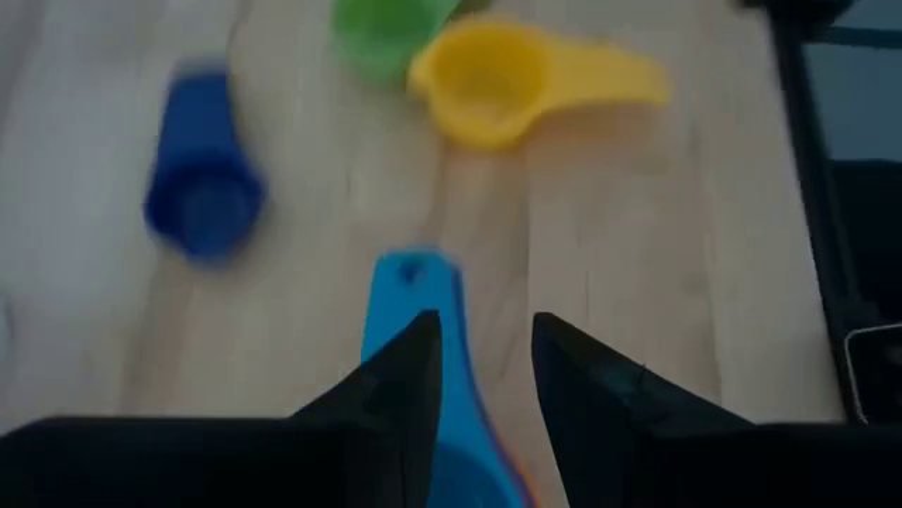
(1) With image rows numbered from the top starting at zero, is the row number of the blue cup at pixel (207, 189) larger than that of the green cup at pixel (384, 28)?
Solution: yes
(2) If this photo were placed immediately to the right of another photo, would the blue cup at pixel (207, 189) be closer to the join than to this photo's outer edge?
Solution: yes
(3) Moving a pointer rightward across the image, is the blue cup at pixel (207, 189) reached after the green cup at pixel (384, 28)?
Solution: no
